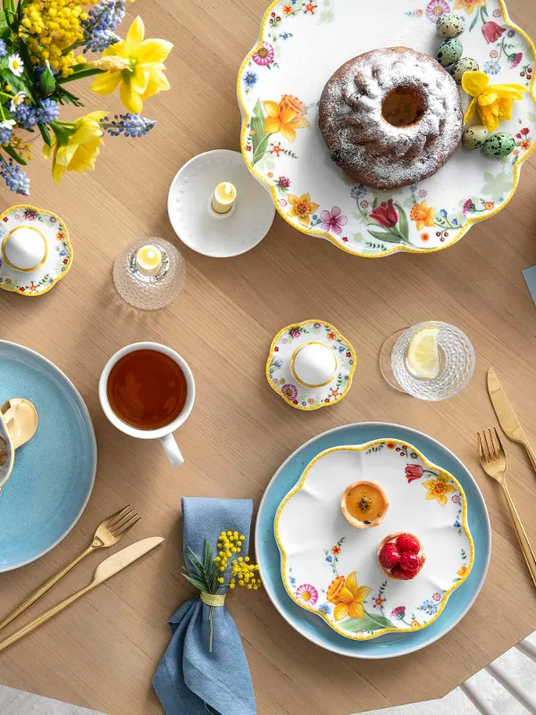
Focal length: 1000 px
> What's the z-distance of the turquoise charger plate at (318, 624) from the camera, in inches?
44.2 in
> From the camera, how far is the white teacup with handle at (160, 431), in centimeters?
105.5 cm
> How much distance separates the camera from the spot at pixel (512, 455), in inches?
45.3 in
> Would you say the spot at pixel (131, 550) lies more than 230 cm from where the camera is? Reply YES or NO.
NO
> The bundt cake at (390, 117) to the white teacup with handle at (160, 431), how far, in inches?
16.4 in
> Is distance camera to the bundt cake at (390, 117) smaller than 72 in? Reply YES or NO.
YES
